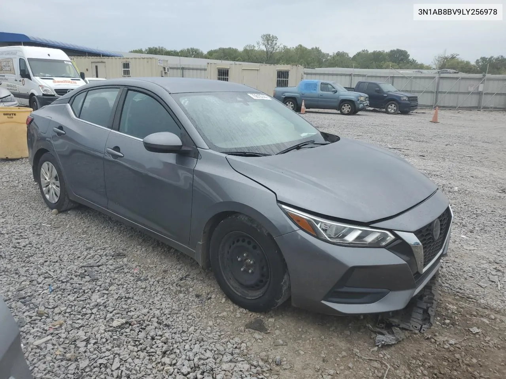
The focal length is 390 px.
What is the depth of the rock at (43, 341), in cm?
256.4
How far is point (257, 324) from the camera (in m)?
2.766
